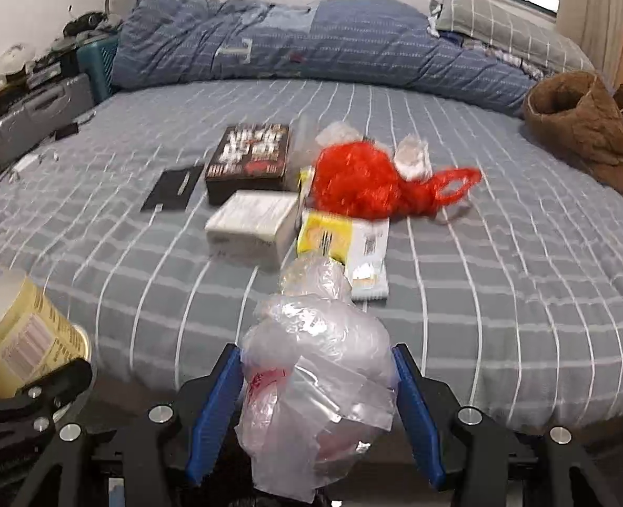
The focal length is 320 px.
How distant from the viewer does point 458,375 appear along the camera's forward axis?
22.0 cm

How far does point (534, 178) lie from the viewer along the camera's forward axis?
46.8cm

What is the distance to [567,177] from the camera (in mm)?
494

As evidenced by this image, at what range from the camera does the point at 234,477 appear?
1.357ft

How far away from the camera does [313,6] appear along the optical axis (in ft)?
2.788

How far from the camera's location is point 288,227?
0.292m

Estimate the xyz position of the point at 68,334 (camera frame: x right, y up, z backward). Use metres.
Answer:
(-0.134, -0.042, -0.137)

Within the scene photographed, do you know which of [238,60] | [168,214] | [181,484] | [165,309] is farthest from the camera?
[238,60]

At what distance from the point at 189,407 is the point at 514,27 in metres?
1.259

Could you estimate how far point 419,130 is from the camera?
609 millimetres

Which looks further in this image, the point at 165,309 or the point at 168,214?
the point at 168,214

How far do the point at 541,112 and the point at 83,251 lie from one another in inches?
37.64

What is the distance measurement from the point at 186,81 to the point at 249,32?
0.277 meters

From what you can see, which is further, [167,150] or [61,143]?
[61,143]

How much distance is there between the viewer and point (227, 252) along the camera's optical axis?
285mm

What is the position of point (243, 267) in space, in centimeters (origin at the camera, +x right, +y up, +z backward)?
(-6.1, -1.3, -28.6)

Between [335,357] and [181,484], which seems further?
[335,357]

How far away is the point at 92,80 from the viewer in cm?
85.9

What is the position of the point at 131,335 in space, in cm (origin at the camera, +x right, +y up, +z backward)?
(-15.9, -7.0, -24.7)

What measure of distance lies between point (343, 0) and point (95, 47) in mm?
883

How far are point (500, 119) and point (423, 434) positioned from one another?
3.220 ft

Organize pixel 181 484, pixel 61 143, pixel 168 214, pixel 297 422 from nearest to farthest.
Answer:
pixel 181 484 → pixel 297 422 → pixel 168 214 → pixel 61 143

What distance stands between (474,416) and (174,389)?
0.804 ft
